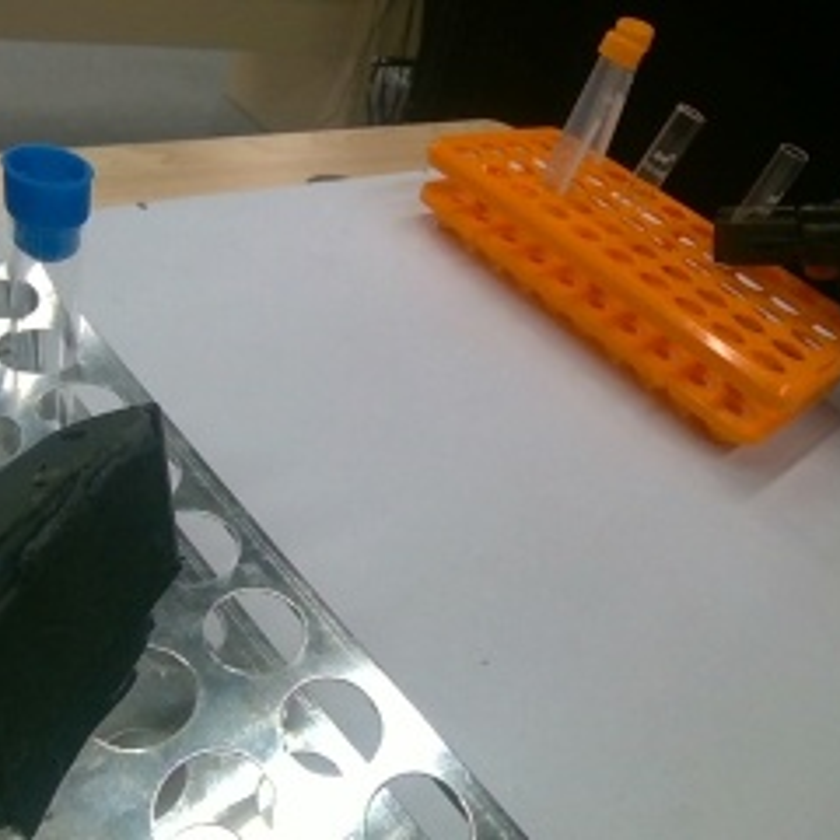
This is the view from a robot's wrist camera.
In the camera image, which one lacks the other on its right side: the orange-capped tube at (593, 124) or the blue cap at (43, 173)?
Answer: the orange-capped tube
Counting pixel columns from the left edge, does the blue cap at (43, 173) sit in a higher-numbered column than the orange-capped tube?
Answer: no
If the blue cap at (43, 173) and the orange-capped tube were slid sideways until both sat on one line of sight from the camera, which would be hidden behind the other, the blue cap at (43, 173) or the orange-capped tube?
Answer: the orange-capped tube
